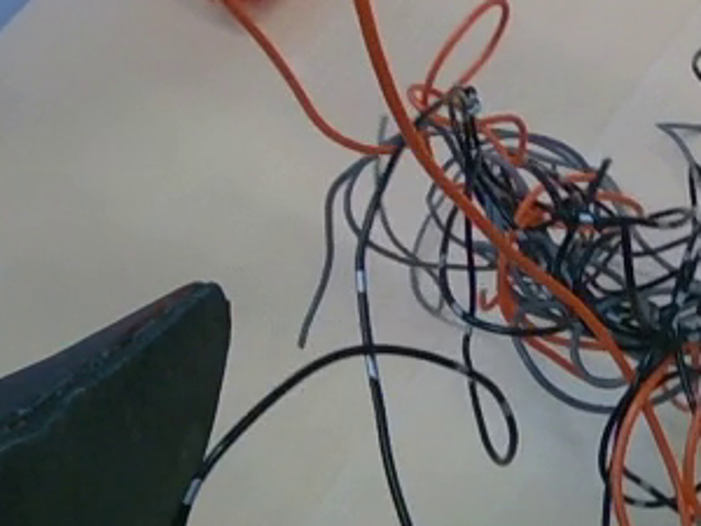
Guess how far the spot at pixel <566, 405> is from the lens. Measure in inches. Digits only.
10.7
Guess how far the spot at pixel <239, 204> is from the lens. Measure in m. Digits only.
0.415
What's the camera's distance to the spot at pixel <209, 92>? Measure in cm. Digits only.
47.9
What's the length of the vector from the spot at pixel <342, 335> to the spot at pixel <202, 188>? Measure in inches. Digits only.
5.2
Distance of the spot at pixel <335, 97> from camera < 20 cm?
No
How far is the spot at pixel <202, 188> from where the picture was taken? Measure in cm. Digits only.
43.8
